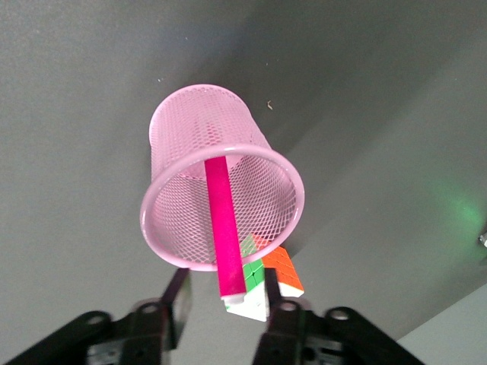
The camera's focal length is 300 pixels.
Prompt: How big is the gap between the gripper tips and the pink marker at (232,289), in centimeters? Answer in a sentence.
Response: The pink marker at (232,289) sits 1.7 centimeters from the gripper's fingertips.

